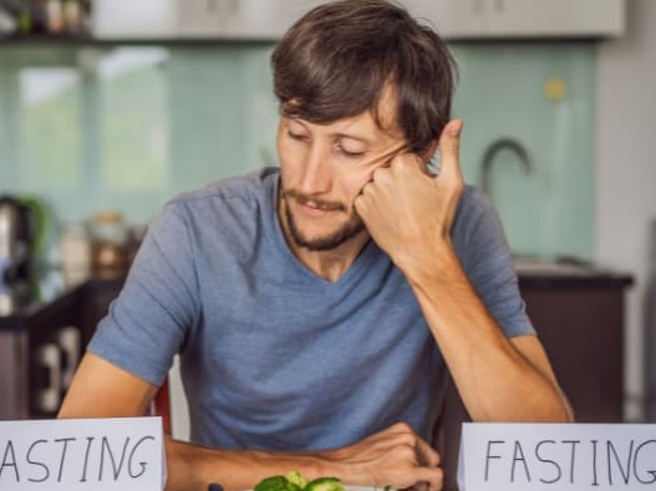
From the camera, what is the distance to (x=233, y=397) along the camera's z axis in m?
1.73

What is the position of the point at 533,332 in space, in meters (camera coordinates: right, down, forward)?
(0.29, 0.12, 1.78)

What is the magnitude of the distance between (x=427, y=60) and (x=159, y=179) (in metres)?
2.55

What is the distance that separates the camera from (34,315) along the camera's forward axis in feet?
9.21

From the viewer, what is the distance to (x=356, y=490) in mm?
1282

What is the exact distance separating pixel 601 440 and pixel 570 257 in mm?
2958

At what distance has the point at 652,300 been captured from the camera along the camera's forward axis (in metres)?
4.05

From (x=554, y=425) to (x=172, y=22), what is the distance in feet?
9.37

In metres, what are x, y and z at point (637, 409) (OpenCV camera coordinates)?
(1.03, 0.55, 4.14)

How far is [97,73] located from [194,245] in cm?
251

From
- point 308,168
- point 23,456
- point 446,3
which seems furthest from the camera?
point 446,3

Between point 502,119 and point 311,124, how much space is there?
8.58ft

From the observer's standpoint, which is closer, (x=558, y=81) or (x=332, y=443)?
(x=332, y=443)

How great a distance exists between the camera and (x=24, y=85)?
4074 mm

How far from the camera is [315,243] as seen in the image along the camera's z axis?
5.48 ft

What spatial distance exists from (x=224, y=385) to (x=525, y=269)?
224cm

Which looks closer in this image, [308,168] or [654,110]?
[308,168]

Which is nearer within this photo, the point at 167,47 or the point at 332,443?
the point at 332,443

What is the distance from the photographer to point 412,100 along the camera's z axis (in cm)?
162

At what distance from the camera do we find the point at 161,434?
118 centimetres

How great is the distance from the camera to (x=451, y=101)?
1.74 m

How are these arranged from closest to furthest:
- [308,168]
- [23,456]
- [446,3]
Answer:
[23,456] < [308,168] < [446,3]

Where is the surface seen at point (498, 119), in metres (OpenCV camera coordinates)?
(0.56, -0.41, 4.12)
